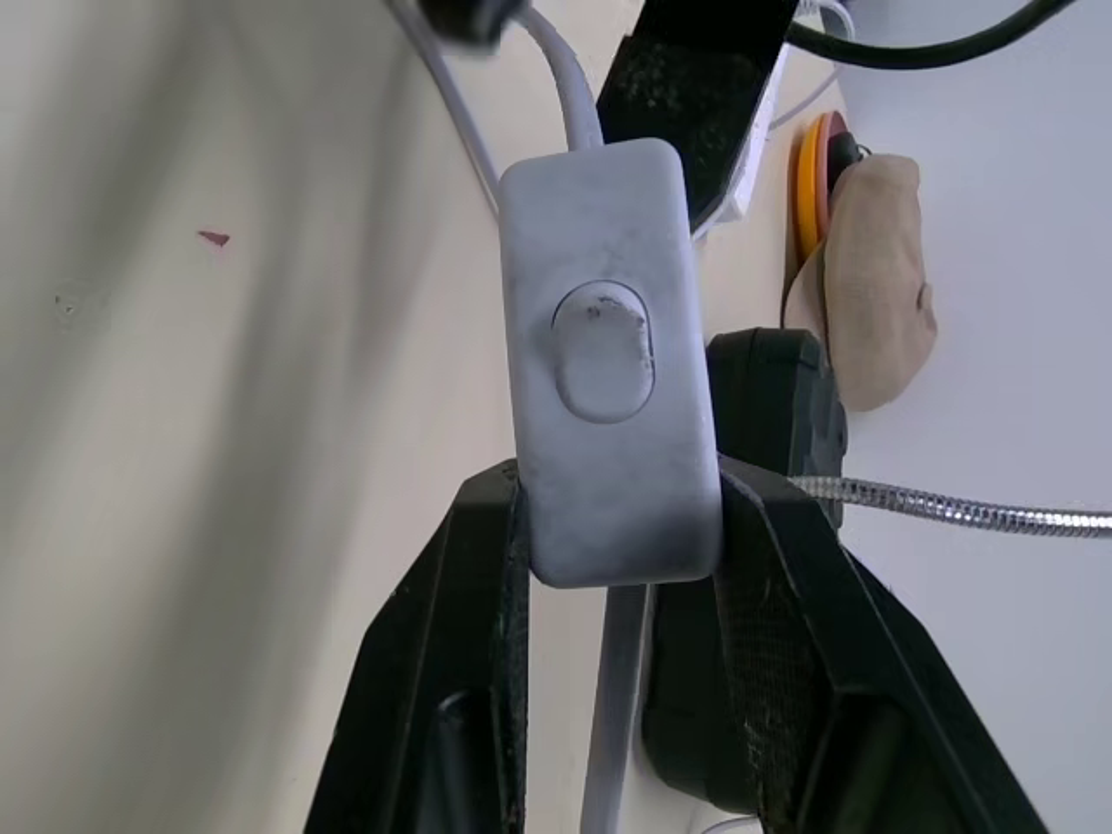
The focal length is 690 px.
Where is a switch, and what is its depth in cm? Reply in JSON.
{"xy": [610, 452], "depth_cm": 8.2}
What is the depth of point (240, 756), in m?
0.15
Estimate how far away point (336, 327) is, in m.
0.18
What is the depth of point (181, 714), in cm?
14.1
